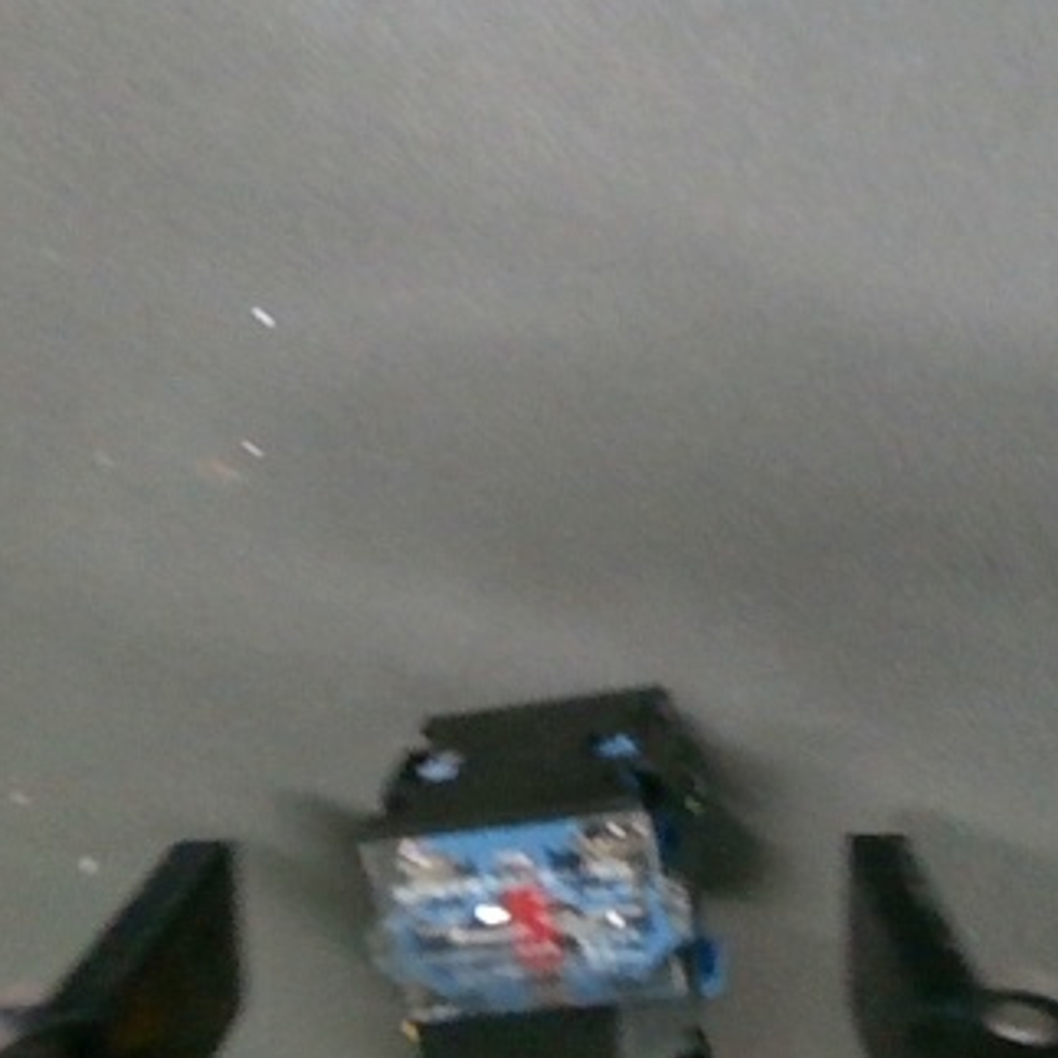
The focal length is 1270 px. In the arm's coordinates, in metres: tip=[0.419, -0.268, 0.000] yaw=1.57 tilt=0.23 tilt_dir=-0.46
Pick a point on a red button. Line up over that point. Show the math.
Red button: pixel (542, 925)
Going straight down, the gripper lands at: (546, 939)
Gap right in the picture ≈ 0.004 m
Gap up in the picture ≈ 0.017 m
Picture right, in the arm's axes = (cos(yaw), sin(yaw)) = (cos(1.57), sin(1.57)) = (0.001, 1.000)
Picture up, in the arm's axes = (-sin(yaw), cos(yaw)) = (-1.000, 0.001)
Move = gap right × picture right + gap up × picture up = 0.004 × (0.001, 1.000) + 0.017 × (-1.000, 0.001) = (-0.017, 0.004) m
Goal = tip + move = (0.419, -0.268) + (-0.017, 0.004) = (0.402, -0.264) m
Length of the move = √((-0.017)² + 0.004²) = 0.017 m
Lined up before the move (within 0.02 m)? 0.017 < 0.02, so yes
